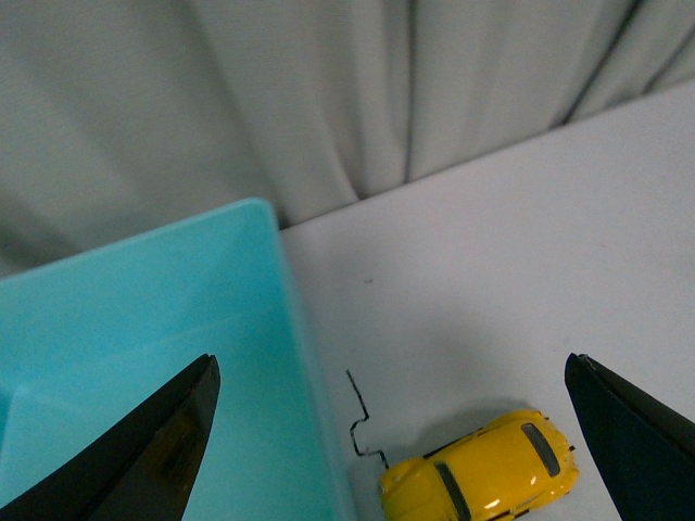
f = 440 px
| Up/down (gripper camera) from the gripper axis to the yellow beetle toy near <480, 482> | down |
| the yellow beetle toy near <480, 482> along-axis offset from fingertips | 0.05 m |
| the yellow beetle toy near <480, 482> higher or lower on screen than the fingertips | lower |
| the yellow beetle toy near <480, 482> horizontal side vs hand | right |
